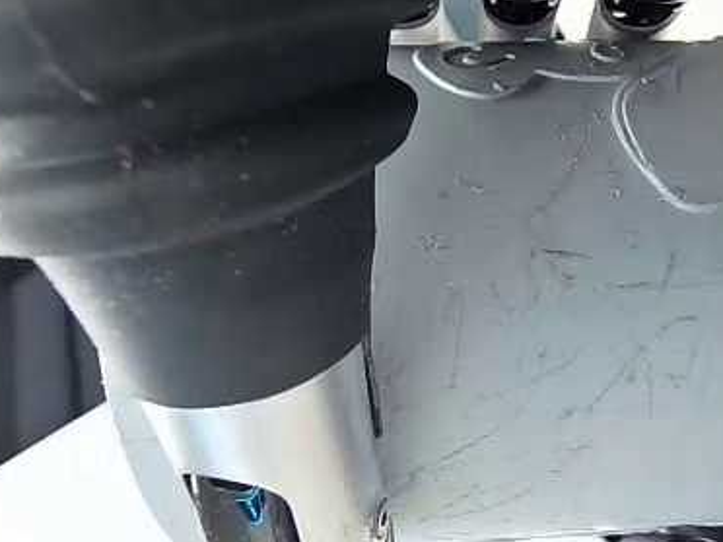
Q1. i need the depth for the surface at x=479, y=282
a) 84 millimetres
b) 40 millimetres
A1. a) 84 millimetres

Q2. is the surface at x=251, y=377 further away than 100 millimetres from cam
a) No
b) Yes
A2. a) No

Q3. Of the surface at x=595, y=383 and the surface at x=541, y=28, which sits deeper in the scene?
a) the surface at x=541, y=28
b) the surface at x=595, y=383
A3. a) the surface at x=541, y=28

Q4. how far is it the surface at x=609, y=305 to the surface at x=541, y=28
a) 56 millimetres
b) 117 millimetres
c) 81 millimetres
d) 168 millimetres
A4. c) 81 millimetres

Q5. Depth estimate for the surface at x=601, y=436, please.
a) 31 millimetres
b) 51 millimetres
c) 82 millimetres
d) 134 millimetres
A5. c) 82 millimetres

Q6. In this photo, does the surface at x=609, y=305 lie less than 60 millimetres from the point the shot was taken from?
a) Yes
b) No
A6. b) No

